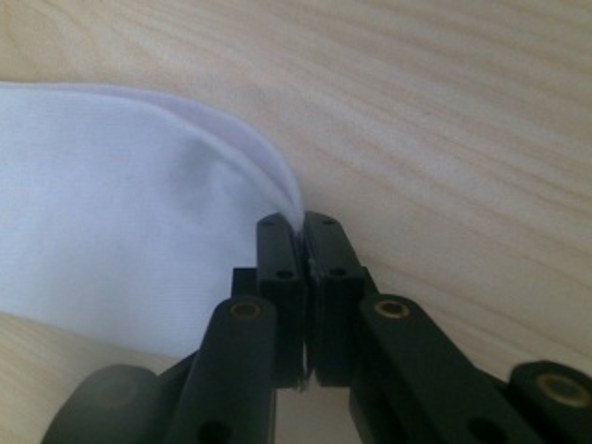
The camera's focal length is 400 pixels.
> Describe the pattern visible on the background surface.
It has fine, pale streaks of wood grain running across it.
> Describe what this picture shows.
A black two-fingered gripper is closed on the rounded edge of a piece of white fabric lying on a light wood-grain surface.
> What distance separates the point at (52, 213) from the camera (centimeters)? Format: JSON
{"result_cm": 12.7}
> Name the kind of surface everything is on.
A light wood-grain surface
